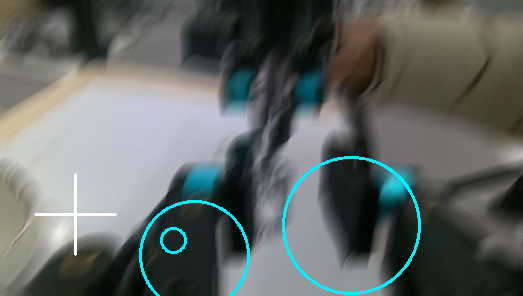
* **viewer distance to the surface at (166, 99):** 52 cm.
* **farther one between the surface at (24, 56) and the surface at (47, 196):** The surface at (24, 56).
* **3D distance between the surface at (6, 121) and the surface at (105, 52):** 95 cm.
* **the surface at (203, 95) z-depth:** 58 cm.
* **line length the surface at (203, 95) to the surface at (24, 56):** 201 cm.
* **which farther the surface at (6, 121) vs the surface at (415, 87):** The surface at (6, 121).
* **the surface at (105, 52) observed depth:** 125 cm.
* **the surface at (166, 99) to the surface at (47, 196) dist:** 26 cm.
